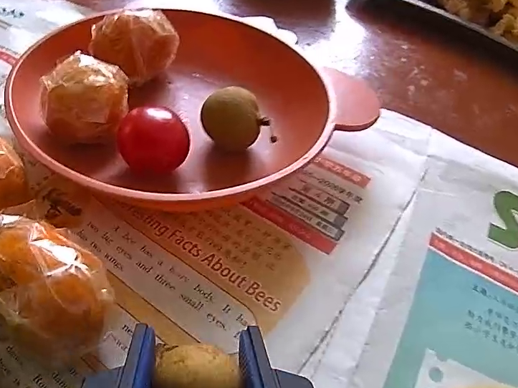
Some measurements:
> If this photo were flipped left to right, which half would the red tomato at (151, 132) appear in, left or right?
Right.
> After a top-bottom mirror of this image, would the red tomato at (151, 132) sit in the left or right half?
Left.
